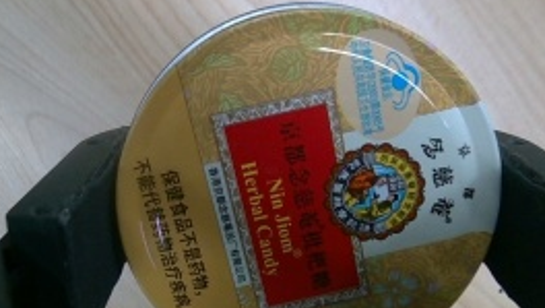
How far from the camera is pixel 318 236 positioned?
0.070 meters

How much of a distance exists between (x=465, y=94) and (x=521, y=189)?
0.020 meters

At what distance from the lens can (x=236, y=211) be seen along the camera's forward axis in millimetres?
69

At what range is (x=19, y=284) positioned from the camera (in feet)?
0.213

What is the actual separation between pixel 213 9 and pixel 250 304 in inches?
5.26

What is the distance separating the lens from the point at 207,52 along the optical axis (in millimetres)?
62

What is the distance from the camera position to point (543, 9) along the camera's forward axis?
18.5 centimetres

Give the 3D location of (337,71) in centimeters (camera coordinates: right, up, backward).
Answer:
(0.9, 1.2, -6.3)

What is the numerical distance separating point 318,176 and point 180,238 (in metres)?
0.023

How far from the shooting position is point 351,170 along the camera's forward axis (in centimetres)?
6.8

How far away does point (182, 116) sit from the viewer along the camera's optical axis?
2.52 inches

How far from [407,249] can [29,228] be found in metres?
0.056

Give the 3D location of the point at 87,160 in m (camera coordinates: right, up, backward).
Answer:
(-0.032, -0.001, -0.076)

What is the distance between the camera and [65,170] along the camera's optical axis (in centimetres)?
7.3

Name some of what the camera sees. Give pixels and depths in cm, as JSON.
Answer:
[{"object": "round gold candy tin", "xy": [308, 189], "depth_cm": 6.8}]

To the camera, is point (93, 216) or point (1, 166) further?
point (1, 166)

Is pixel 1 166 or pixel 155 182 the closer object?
pixel 155 182
